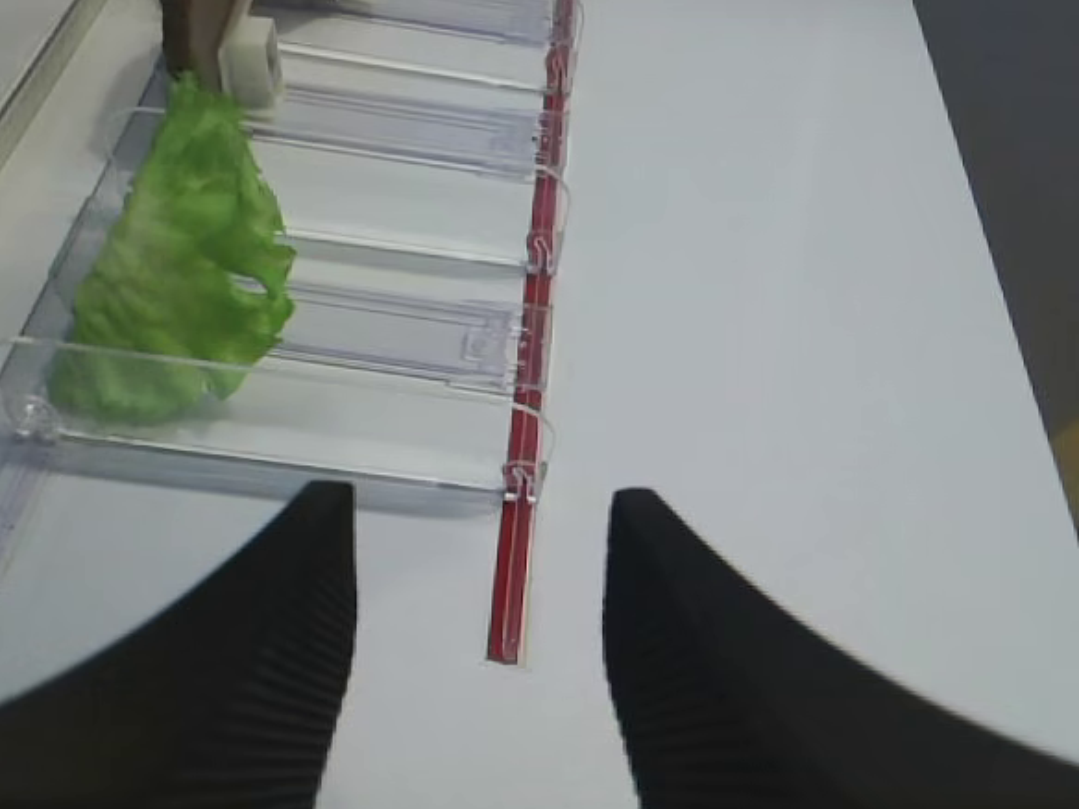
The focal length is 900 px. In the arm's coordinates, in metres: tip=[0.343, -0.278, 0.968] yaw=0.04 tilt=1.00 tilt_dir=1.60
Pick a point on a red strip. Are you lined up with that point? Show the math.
Red strip: pixel (523, 542)
Going straight down, the gripper lands at: (475, 778)
Offset right in the picture ~ 0.016 m
Offset up in the picture ~ 0.073 m
Picture right, in the arm's axes = (cos(yaw), sin(yaw)) = (cos(0.04), sin(0.04)) = (0.999, 0.040)
Picture up, in the arm's axes = (-sin(yaw), cos(yaw)) = (-0.040, 0.999)
Move = offset right * picture right + offset up * picture up = 0.016 * (0.999, 0.040) + 0.073 * (-0.040, 0.999) = (0.013, 0.074) m
Target = tip + move = (0.343, -0.278) + (0.013, 0.074) = (0.356, -0.204) m
Length of the move = sqrt(0.013**2 + 0.074**2) = 0.075 m
Lined up (within 0.02 m)? 0.075 >= 0.02, so no
